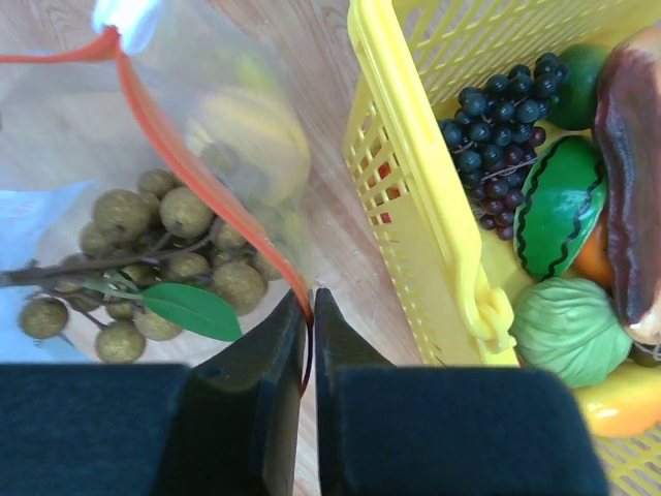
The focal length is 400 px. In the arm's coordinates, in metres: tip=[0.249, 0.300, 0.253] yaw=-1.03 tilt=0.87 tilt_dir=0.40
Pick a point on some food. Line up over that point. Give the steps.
Food: pixel (568, 331)
Where the gripper would land: (278, 264)
Offset right in the image ≈ 0.243 m
Offset up in the image ≈ -0.055 m
Image right, in the arm's axes = (cos(yaw), sin(yaw)) = (cos(-1.03), sin(-1.03)) = (0.515, -0.857)
Image up, in the arm's axes = (-sin(yaw), cos(yaw)) = (0.857, 0.515)
Move = offset right · image right + offset up · image up = 0.243 · (0.515, -0.857) + (-0.055) · (0.857, 0.515) = (0.078, -0.237) m
New position = tip + move = (0.249, 0.300) + (0.078, -0.237) = (0.327, 0.063) m
Distance to move = √(0.078² + (-0.237)²) = 0.250 m
Already lined up (within 0.02 m)? 0.250 ≥ 0.02, so no
